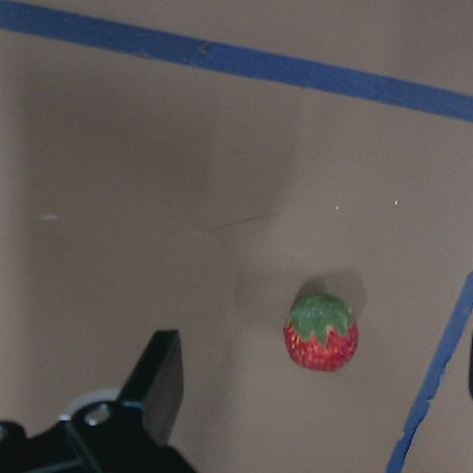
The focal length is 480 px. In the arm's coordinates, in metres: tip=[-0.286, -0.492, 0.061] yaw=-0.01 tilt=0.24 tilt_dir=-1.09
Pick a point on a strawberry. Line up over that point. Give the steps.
Strawberry: pixel (321, 333)
Where the gripper would land: (303, 260)
Gap right in the picture ≈ 0.004 m
Gap up in the picture ≈ -0.021 m
Picture right, in the arm's axes = (cos(yaw), sin(yaw)) = (cos(-0.01), sin(-0.01)) = (1.000, -0.010)
Picture up, in the arm's axes = (-sin(yaw), cos(yaw)) = (0.010, 1.000)
Move = gap right · picture right + gap up · picture up = 0.004 · (1.000, -0.010) + (-0.021) · (0.010, 1.000) = (0.004, -0.021) m
Target = tip + move = (-0.286, -0.492) + (0.004, -0.021) = (-0.282, -0.513) m
Length of the move = √(0.004² + (-0.021)²) = 0.021 m
Already lined up (within 0.02 m)? 0.021 ≥ 0.02, so no
